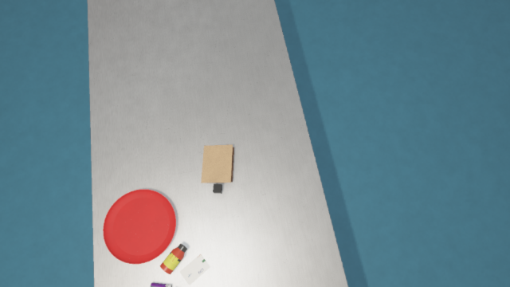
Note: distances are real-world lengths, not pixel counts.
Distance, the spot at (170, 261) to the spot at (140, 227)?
16.4 centimetres

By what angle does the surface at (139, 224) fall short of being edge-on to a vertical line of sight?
90 deg

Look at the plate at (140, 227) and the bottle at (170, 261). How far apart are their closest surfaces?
1.8 centimetres

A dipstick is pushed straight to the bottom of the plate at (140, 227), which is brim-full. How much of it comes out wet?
1.7 centimetres

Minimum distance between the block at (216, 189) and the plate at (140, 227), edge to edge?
14.3 centimetres

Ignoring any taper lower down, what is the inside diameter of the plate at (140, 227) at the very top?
23.8 centimetres

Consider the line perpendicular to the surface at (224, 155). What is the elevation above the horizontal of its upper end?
79 deg

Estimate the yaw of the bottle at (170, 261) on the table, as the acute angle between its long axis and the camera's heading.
37 deg

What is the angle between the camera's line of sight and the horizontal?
72 deg

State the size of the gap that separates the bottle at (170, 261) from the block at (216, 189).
19.5 centimetres

